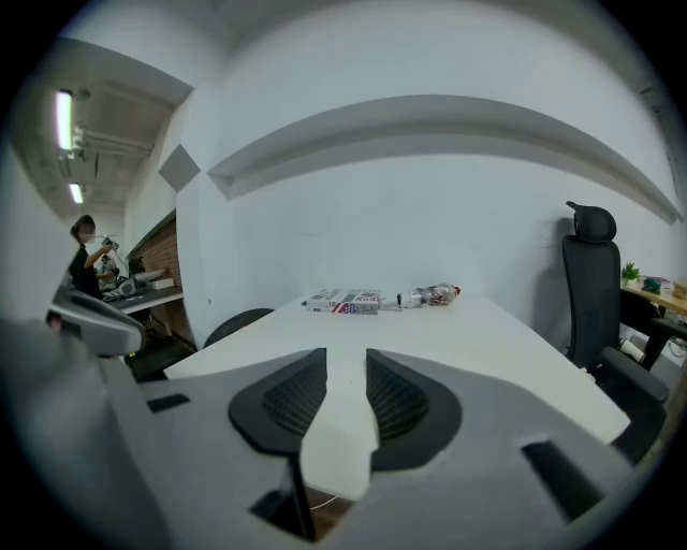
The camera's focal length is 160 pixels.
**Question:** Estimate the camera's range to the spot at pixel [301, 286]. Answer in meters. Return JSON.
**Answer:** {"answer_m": 0.767}

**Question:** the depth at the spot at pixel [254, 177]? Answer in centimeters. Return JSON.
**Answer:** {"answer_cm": 75.8}

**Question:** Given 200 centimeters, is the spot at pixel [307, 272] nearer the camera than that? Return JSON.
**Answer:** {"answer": true}

